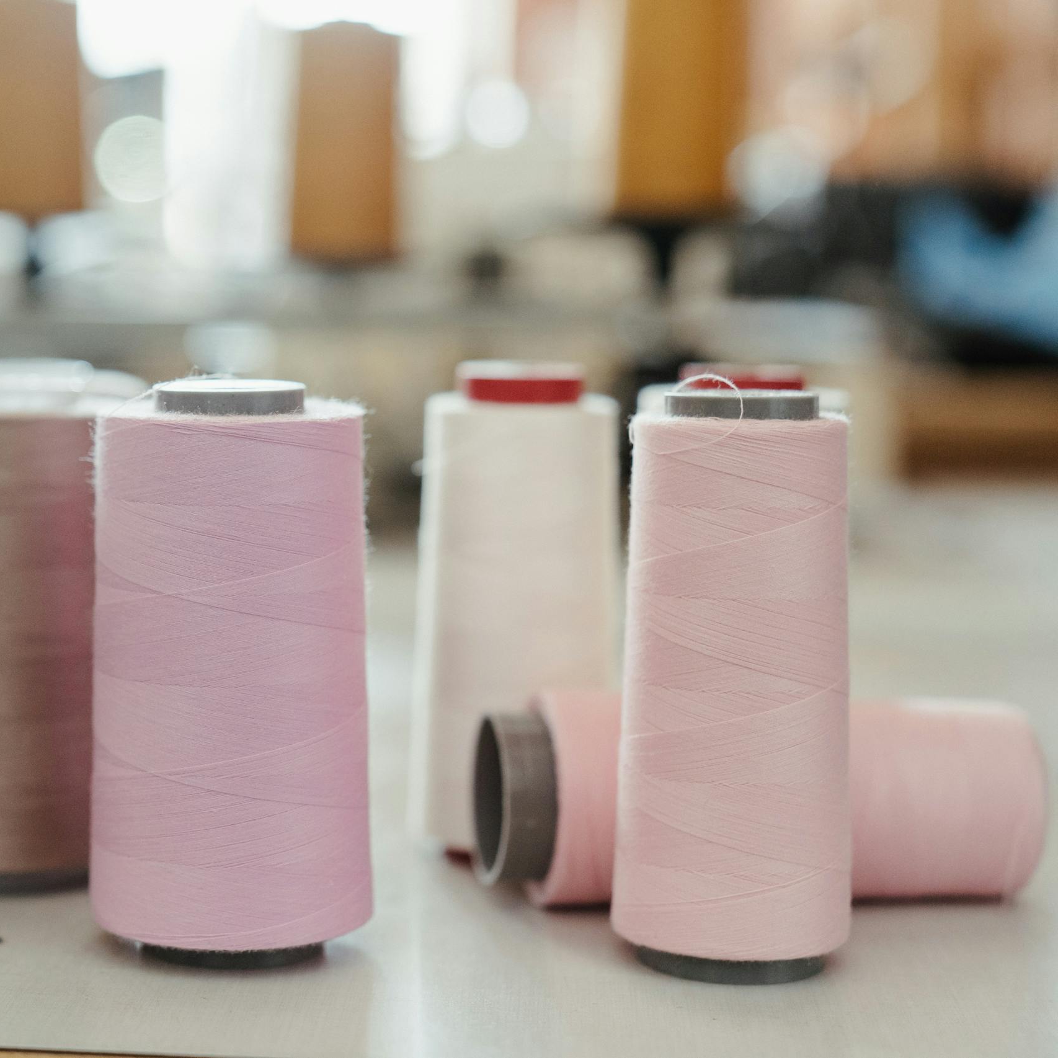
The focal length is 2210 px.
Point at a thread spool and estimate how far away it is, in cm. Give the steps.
Pixel: (736, 689)
Opposite edges: (731, 980), (741, 394)
Size in pixels = √((741 - 731)² + (980 - 394)²) = 586 px
Real size ≈ 14.1 cm
Depth = focal length × real size / size in pixels = 2210 × 14.1 / 586 = 53.2 cm
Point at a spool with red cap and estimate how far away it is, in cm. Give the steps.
Pixel: (506, 566)
Opposite edges: (453, 852), (549, 366)
Size in pixels = √((549 - 453)² + (852 - 366)²) = 495 px
Real size ≈ 14.0 cm
Depth = focal length × real size / size in pixels = 2210 × 14.0 / 495 = 62.5 cm
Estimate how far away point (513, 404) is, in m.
0.628
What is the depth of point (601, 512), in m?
0.631
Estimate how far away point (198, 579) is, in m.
0.530
